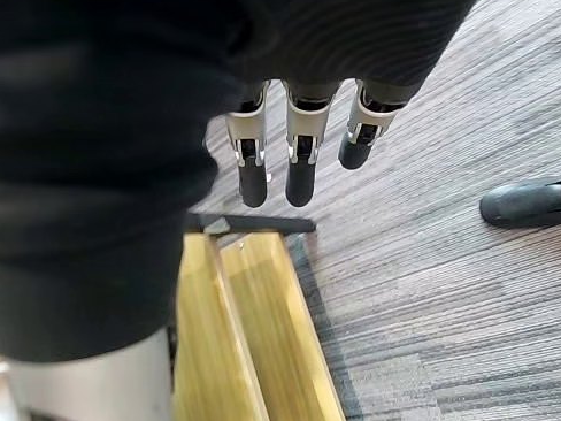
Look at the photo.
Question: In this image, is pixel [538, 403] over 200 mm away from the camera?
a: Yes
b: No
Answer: a: Yes

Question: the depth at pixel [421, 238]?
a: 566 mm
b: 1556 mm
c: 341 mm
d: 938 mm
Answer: a: 566 mm

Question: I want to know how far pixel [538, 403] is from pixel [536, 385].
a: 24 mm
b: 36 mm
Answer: a: 24 mm

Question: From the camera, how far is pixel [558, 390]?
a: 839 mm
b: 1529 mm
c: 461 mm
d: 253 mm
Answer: c: 461 mm

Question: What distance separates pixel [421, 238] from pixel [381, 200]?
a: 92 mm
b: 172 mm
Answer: a: 92 mm

